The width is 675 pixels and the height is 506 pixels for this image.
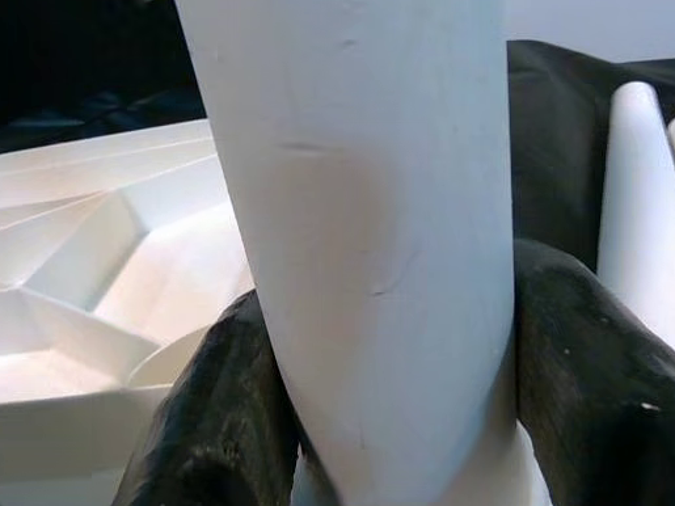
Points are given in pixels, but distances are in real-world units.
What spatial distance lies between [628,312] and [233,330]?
5.0 cm

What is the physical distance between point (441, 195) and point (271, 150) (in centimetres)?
1.9

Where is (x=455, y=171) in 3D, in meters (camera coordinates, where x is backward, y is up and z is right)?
(-0.059, 0.009, 0.013)

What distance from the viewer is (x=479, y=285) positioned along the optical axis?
6.6 cm

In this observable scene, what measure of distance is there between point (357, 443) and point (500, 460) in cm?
2.0

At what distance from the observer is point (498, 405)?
74mm

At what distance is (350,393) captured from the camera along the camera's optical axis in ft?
0.226

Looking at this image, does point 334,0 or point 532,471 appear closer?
point 334,0

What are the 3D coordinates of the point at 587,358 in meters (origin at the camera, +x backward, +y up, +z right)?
(-0.063, -0.012, 0.029)

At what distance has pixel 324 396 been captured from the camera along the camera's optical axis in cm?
7.0

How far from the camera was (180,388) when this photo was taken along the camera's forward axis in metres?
0.066

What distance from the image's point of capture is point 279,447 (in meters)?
0.073

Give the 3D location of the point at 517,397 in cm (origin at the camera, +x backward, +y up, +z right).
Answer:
(-7.7, -2.0, 2.6)

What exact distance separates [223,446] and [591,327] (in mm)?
45

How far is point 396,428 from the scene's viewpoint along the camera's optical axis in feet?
0.232

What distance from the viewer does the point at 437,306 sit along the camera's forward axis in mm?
63

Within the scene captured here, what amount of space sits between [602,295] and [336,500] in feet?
0.152

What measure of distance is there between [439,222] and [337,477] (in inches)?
1.62

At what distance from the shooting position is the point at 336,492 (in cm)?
7.8
